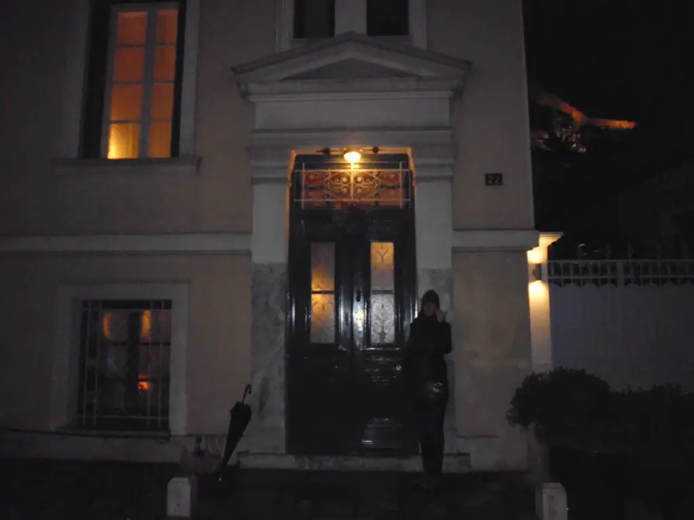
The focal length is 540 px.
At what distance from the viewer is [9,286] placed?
21.0 feet

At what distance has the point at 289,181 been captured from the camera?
6.22m

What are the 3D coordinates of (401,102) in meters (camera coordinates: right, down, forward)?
(0.63, -1.82, 6.22)

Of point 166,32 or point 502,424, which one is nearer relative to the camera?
point 502,424

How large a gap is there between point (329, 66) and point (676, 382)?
5.60 metres

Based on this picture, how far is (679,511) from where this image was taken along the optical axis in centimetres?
430

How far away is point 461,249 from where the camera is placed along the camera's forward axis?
600cm

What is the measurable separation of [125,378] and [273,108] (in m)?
3.65

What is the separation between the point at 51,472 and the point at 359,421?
331 cm

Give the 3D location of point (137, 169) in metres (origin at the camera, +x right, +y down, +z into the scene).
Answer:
(-2.47, -1.07, 6.33)

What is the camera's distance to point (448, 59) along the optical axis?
235 inches

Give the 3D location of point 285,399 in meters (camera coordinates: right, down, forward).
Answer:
(-0.68, 1.54, 5.93)

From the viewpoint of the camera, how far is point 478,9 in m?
6.34

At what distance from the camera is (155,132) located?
6660 millimetres

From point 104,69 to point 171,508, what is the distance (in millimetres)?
5230

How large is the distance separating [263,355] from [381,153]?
2729mm

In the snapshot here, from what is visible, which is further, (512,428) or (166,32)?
(166,32)

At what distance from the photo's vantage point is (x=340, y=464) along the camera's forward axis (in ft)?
18.7

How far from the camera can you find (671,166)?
9.64 metres

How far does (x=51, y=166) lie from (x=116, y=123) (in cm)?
93
